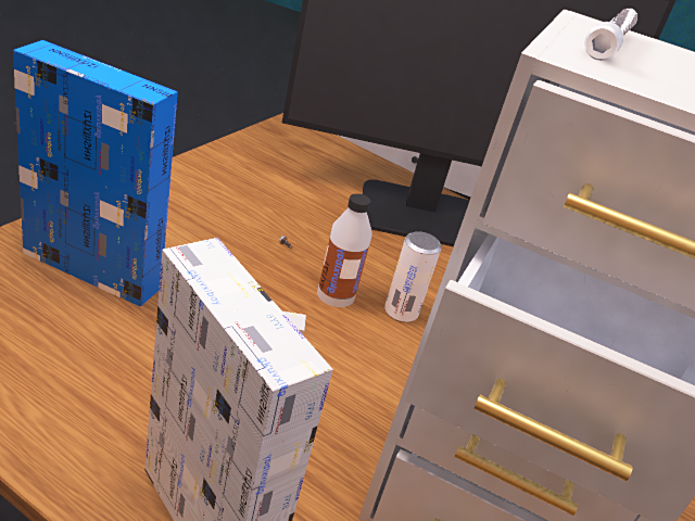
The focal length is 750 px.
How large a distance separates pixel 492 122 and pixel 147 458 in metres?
0.792

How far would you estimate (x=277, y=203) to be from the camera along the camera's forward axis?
1320 millimetres

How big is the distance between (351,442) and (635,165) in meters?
0.527

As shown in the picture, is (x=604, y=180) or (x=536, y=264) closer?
(x=604, y=180)

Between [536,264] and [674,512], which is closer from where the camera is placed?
[674,512]

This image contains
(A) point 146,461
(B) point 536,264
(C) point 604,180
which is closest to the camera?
(C) point 604,180

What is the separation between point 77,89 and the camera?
890 mm

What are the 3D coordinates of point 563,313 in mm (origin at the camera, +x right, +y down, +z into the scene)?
(197, 48, 685)

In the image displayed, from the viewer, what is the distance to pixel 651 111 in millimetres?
505

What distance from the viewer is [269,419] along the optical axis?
562 millimetres

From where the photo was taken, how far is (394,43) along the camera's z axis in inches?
47.45

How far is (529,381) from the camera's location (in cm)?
53.7

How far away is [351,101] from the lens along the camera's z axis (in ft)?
4.151

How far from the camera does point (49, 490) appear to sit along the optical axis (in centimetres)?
77.7

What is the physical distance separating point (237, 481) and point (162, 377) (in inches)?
5.63

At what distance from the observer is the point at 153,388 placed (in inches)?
29.20

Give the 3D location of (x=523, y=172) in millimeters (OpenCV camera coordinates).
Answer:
(129, -65, 550)

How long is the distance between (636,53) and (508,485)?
0.393 m

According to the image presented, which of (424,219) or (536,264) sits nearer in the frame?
(536,264)

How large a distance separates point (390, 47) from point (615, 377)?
2.713 ft

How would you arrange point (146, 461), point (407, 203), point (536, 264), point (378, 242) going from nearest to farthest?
point (536, 264) → point (146, 461) → point (378, 242) → point (407, 203)

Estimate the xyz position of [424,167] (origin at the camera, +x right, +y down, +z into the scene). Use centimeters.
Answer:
(13.6, -16.5, 133.8)

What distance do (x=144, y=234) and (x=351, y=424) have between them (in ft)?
1.167
